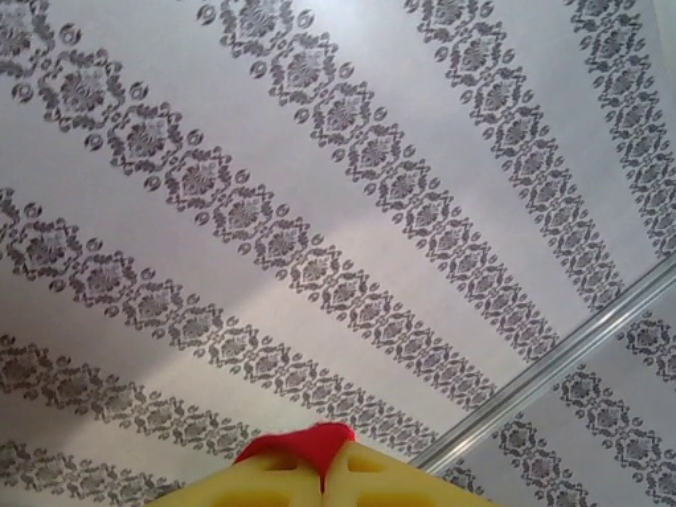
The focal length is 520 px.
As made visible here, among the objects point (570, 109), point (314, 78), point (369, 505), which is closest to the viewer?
point (369, 505)

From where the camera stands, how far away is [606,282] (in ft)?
2.801

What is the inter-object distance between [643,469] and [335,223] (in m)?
0.610

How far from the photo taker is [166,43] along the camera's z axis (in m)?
0.394

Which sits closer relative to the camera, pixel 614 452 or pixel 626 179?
pixel 626 179

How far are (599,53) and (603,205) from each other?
0.233 meters

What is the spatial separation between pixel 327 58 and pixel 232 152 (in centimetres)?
11.6

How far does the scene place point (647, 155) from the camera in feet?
2.330

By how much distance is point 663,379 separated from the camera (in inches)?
31.87

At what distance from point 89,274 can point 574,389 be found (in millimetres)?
774

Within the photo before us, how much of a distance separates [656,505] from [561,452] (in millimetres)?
143

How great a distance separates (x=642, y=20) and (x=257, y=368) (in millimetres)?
586

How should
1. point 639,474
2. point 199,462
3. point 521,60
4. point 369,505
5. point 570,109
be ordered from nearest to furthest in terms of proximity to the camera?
point 369,505, point 521,60, point 570,109, point 199,462, point 639,474

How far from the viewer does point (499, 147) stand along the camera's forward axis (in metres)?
0.598

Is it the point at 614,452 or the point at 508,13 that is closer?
the point at 508,13

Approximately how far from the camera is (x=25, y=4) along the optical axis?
0.344m

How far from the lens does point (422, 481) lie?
0.074 metres

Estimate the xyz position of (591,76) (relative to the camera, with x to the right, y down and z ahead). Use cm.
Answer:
(28.1, -19.6, 59.2)

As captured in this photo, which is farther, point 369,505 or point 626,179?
point 626,179

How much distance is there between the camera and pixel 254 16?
0.411 metres

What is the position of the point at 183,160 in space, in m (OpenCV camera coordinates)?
(-0.136, -0.081, 0.454)

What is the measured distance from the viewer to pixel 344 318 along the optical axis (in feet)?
2.163

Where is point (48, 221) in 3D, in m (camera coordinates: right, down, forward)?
(-0.247, -0.027, 0.434)
